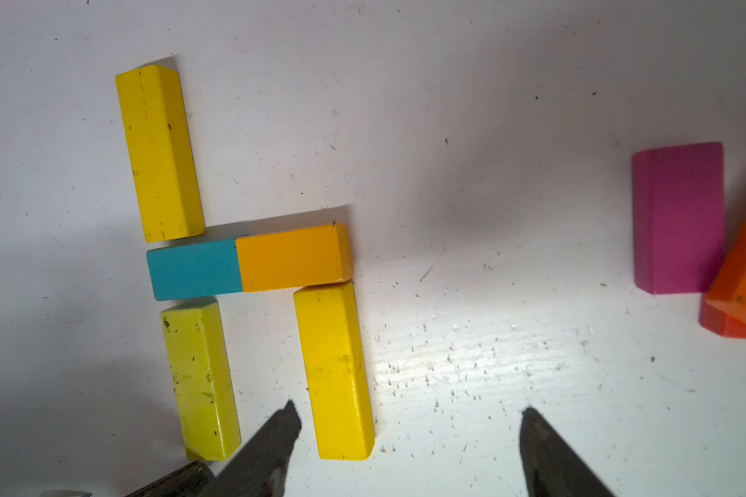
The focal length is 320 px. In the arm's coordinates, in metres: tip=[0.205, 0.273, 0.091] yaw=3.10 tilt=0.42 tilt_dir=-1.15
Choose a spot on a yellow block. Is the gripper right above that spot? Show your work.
Yellow block: at (338, 370)
Spot straight below the gripper: (430, 329)
Offset right in the image ≈ -0.047 m
Offset up in the image ≈ -0.020 m
Image right, in the arm's axes = (cos(yaw), sin(yaw)) = (cos(3.10), sin(3.10)) = (-0.999, 0.042)
Image up, in the arm's axes = (-sin(yaw), cos(yaw)) = (-0.042, -0.999)
Move = offset right × image right + offset up × image up = -0.047 × (-0.999, 0.042) + (-0.020) × (-0.042, -0.999) = (0.048, 0.018) m
Target = tip + move = (0.205, 0.273) + (0.048, 0.018) = (0.253, 0.291) m
Length of the move = √(0.048² + 0.018²) = 0.051 m
Lined up (within 0.02 m)? 0.051 ≥ 0.02, so no
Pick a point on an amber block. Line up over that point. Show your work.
Amber block: at (294, 257)
Spot straight below the gripper: (430, 329)
Offset right in the image ≈ -0.071 m
Offset up in the image ≈ 0.036 m
Image right, in the arm's axes = (cos(yaw), sin(yaw)) = (cos(3.10), sin(3.10)) = (-0.999, 0.042)
Image up, in the arm's axes = (-sin(yaw), cos(yaw)) = (-0.042, -0.999)
Move = offset right × image right + offset up × image up = -0.071 × (-0.999, 0.042) + 0.036 × (-0.042, -0.999) = (0.069, -0.039) m
Target = tip + move = (0.205, 0.273) + (0.069, -0.039) = (0.274, 0.234) m
Length of the move = √(0.069² + (-0.039)²) = 0.079 m
Lined up before the move (within 0.02 m)? 0.079 ≥ 0.02, so no
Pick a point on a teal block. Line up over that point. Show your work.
Teal block: at (196, 270)
Spot straight below the gripper: (430, 329)
Offset right in the image ≈ -0.131 m
Offset up in the image ≈ 0.028 m
Image right, in the arm's axes = (cos(yaw), sin(yaw)) = (cos(3.10), sin(3.10)) = (-0.999, 0.042)
Image up, in the arm's axes = (-sin(yaw), cos(yaw)) = (-0.042, -0.999)
Move = offset right × image right + offset up × image up = -0.131 × (-0.999, 0.042) + 0.028 × (-0.042, -0.999) = (0.130, -0.033) m
Target = tip + move = (0.205, 0.273) + (0.130, -0.033) = (0.335, 0.240) m
Length of the move = √(0.130² + (-0.033)²) = 0.134 m
Lined up before the move (within 0.02 m)? 0.134 ≥ 0.02, so no
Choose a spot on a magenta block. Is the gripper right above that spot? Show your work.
Magenta block: at (678, 217)
Spot straight below the gripper: (430, 329)
Offset right in the image ≈ 0.107 m
Offset up in the image ≈ 0.058 m
Image right, in the arm's axes = (cos(yaw), sin(yaw)) = (cos(3.10), sin(3.10)) = (-0.999, 0.042)
Image up, in the arm's axes = (-sin(yaw), cos(yaw)) = (-0.042, -0.999)
Move = offset right × image right + offset up × image up = 0.107 × (-0.999, 0.042) + 0.058 × (-0.042, -0.999) = (-0.109, -0.053) m
Target = tip + move = (0.205, 0.273) + (-0.109, -0.053) = (0.096, 0.220) m
Length of the move = √((-0.109)² + (-0.053)²) = 0.121 m
Lined up (within 0.02 m)? 0.121 ≥ 0.02, so no
